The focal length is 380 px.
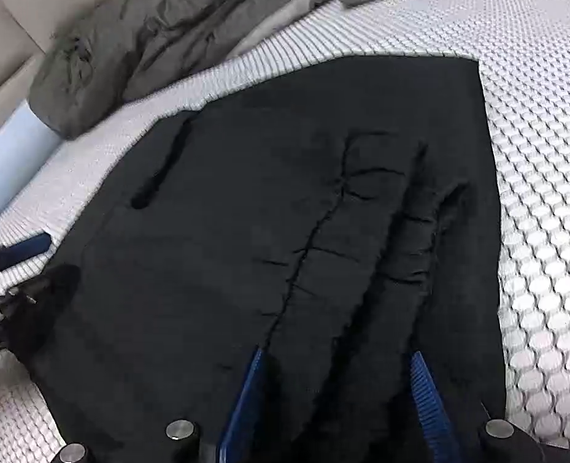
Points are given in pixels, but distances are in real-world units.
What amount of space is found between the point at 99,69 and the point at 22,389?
0.632 meters

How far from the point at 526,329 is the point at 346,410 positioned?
0.080 metres

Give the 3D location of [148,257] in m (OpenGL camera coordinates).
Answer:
(-0.073, -0.013, -0.189)

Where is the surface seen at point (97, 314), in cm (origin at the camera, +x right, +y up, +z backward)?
(-10.3, -4.3, -18.1)

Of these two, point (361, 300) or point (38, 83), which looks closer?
point (361, 300)

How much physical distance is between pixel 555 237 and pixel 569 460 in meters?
0.117

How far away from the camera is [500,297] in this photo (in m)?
0.137

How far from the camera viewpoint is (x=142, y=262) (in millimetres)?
189

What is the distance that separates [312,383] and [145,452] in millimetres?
64

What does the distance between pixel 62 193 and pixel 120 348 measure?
43.2cm

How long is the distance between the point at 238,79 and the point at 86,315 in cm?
33.6

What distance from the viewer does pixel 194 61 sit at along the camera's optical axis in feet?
1.907

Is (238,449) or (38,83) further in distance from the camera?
(38,83)

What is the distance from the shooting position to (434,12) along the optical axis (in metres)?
0.347

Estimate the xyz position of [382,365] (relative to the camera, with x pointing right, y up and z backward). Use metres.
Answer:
(0.033, -0.046, -0.119)

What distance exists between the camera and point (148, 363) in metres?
0.152

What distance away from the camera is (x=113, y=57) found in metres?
0.625

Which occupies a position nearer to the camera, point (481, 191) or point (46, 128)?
point (481, 191)

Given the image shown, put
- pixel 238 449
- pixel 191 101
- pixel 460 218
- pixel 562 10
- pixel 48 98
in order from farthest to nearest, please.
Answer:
pixel 48 98
pixel 191 101
pixel 562 10
pixel 460 218
pixel 238 449

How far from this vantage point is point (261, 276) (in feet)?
0.509

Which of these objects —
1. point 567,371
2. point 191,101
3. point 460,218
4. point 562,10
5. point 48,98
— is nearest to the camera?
point 567,371

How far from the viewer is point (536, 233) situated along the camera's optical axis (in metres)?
0.145

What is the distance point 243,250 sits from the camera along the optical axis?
0.168m
